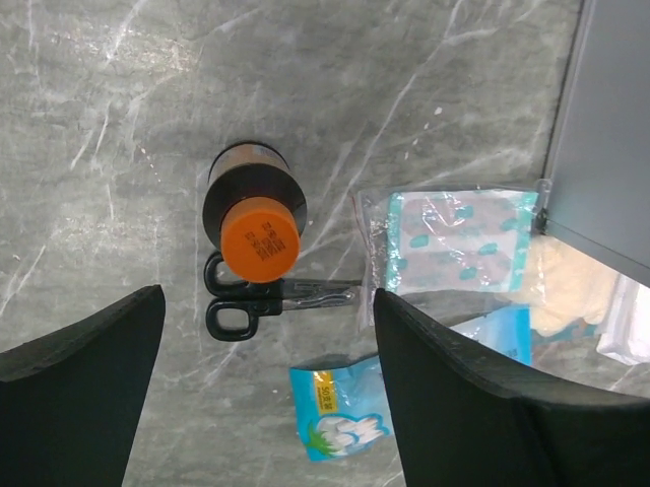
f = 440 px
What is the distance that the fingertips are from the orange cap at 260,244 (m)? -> Roughly 0.020 metres.
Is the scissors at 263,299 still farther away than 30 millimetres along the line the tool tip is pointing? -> Yes.
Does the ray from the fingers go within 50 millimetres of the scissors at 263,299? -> No.
